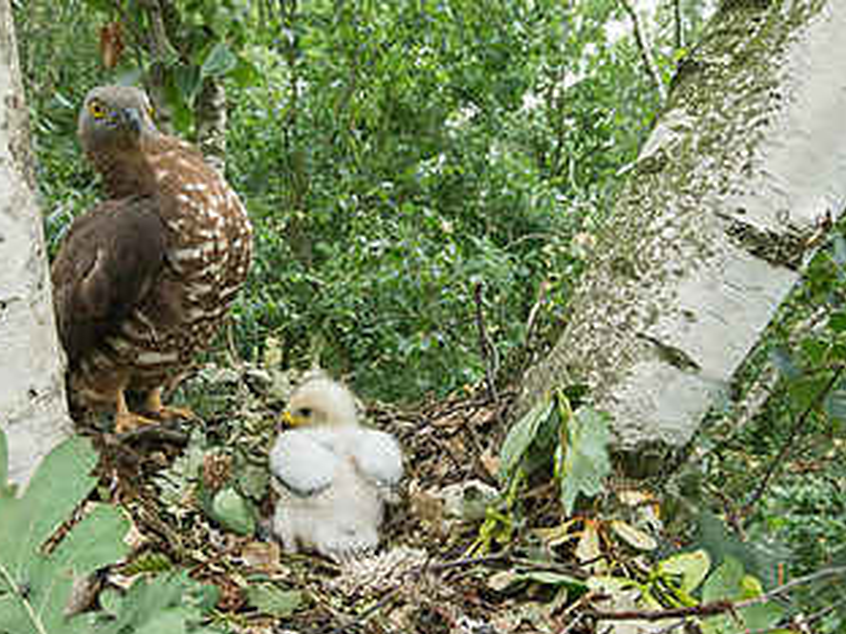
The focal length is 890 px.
Input: Check whether the adult bird of prey at (x=145, y=261) measures more than 14 centimeters from side to side. Return a boolean.
Output: true
Input: Quick check: width of the green leaf cluster at (x=559, y=445)? Tell me briefly.
Output: Edge to edge, the green leaf cluster at (x=559, y=445) spans 11 centimeters.
